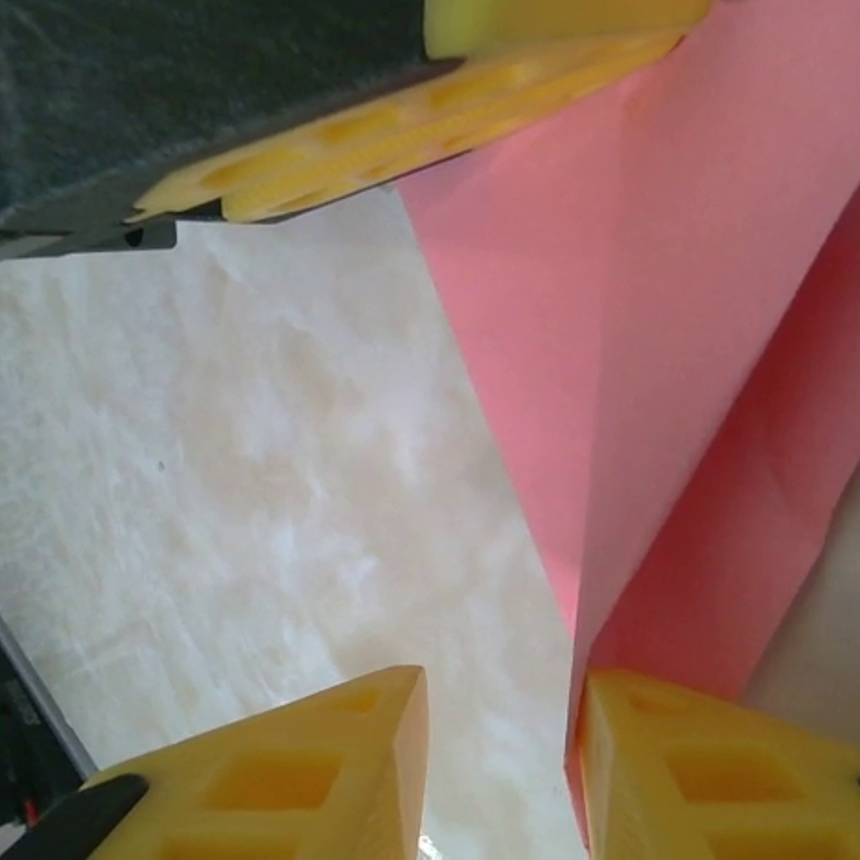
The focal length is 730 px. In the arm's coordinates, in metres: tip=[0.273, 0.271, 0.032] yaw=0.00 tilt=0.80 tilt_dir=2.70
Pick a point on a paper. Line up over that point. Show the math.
Paper: pixel (621, 253)
Going straight down, the gripper lands at: (599, 646)
Offset right in the picture ≈ 0.004 m
Offset up in the picture ≈ 0.057 m
Picture right, in the arm's axes = (cos(yaw), sin(yaw)) = (cos(0.00), sin(0.00)) = (1.000, 0.000)
Picture up, in the arm's axes = (-sin(yaw), cos(yaw)) = (0.000, 1.000)
Move = offset right × picture right + offset up × picture up = 0.004 × (1.000, 0.000) + 0.057 × (0.000, 1.000) = (0.004, 0.057) m
Target = tip + move = (0.273, 0.271) + (0.004, 0.057) = (0.277, 0.328) m
Distance to move = √(0.004² + 0.057²) = 0.057 m
Lined up before moving (within 0.02 m)? 0.057 ≥ 0.02, so no
